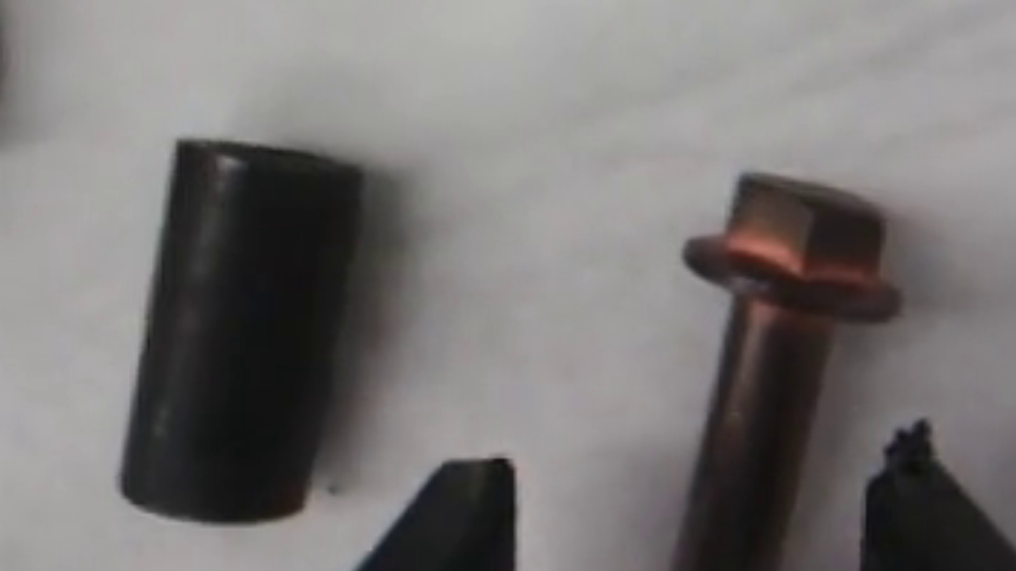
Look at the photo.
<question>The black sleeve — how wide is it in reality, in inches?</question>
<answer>0.7 in</answer>
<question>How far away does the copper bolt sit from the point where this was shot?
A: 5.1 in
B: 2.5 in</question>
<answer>A</answer>
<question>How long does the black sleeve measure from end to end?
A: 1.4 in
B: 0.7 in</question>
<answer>A</answer>
